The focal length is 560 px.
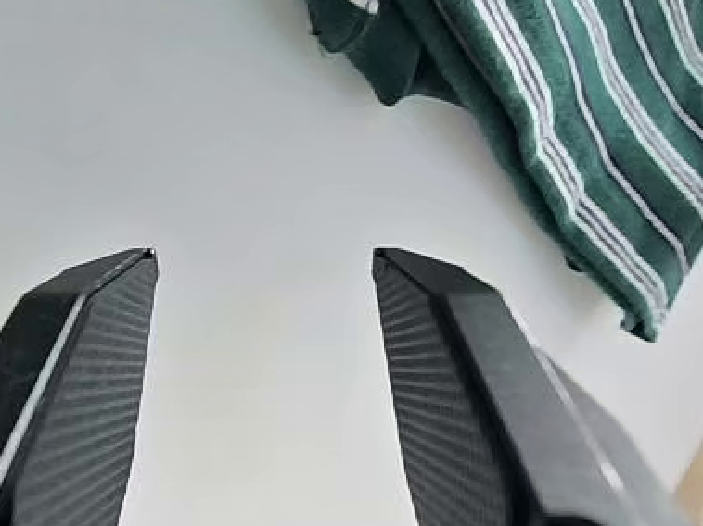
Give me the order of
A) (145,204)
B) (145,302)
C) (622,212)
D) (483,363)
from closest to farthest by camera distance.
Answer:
(483,363)
(145,302)
(145,204)
(622,212)

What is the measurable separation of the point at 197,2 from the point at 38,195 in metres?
0.055

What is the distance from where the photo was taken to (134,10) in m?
0.111

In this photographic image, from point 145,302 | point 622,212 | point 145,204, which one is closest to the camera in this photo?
point 145,302

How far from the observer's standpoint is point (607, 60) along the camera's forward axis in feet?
0.632

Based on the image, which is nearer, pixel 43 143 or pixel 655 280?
pixel 43 143

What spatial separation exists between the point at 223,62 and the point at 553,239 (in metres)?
0.144

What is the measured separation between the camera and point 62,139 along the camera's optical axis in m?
0.109

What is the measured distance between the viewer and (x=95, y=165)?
115mm

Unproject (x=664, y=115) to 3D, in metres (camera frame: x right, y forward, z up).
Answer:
(0.116, 0.227, 0.056)

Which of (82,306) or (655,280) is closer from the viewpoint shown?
(82,306)

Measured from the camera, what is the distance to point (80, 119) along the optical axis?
0.110 meters

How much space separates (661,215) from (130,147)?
21.1 cm

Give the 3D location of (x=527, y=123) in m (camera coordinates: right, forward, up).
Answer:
(0.050, 0.168, 0.040)

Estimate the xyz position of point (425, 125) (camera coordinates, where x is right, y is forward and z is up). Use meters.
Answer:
(0.022, 0.174, 0.042)

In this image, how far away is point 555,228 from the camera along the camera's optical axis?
0.208 meters

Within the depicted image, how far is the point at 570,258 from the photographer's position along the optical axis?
23.1 cm

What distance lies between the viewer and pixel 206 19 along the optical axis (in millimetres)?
121

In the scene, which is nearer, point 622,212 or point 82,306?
point 82,306

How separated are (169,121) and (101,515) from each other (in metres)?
0.084

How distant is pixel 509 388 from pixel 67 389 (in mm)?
48

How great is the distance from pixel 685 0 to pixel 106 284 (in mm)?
229

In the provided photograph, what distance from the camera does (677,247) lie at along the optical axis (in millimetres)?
254
